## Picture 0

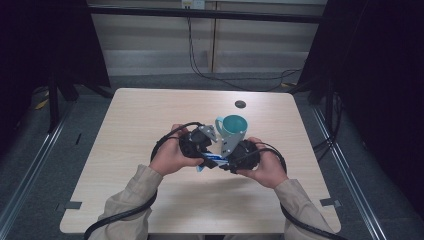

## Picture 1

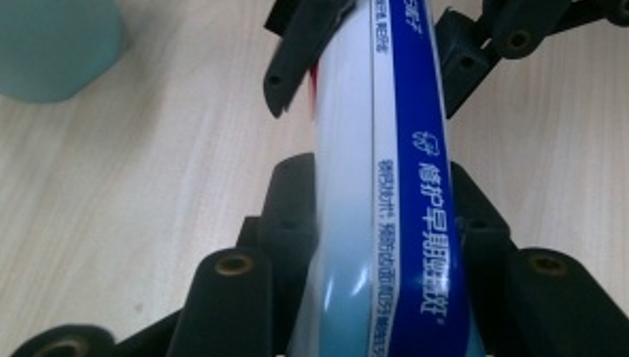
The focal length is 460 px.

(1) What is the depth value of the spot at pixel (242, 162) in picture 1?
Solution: approx. 8.7 in
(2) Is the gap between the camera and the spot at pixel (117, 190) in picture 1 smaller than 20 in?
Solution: yep
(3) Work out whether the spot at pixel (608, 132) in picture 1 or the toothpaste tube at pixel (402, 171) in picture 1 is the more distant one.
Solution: the spot at pixel (608, 132) in picture 1
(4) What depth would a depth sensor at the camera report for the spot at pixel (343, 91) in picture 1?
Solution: approx. 3.0 in
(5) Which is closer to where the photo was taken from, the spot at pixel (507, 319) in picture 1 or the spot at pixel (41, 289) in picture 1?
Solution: the spot at pixel (507, 319) in picture 1
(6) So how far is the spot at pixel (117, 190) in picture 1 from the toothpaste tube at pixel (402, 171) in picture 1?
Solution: approx. 7.0 in
